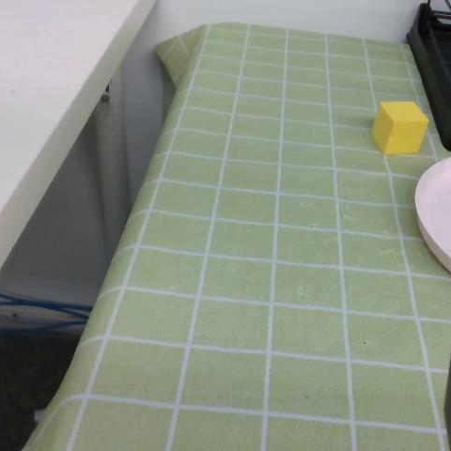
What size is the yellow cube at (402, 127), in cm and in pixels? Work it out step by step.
Actual size ≈ 5.3 cm
Edges: (372, 127), (427, 127)
Apparent size = 427 − 372 = 55 px
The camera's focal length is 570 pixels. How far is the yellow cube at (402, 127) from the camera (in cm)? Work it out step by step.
Depth = focal length × actual size ÷ apparent size = 570 × 5.3 ÷ 55 = 54.9 cm
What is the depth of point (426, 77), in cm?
67.7
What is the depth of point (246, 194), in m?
0.477
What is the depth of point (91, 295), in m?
1.280
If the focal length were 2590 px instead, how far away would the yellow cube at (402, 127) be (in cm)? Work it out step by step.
Depth = focal length × actual size ÷ apparent size = 2590 × 5.3 ÷ 55 = 249.6 cm
